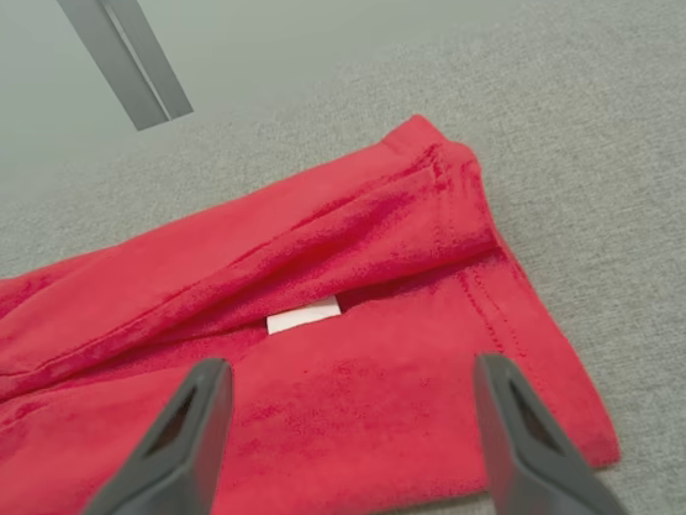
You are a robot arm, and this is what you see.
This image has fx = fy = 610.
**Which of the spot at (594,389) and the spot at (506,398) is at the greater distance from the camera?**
spot at (594,389)

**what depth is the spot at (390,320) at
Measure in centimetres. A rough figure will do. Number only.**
20

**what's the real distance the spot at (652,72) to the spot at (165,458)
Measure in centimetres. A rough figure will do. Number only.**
29

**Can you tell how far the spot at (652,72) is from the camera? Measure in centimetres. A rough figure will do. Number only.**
29

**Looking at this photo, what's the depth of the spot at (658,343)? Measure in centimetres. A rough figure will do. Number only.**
18

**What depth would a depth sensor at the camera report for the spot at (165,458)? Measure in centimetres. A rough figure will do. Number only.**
8

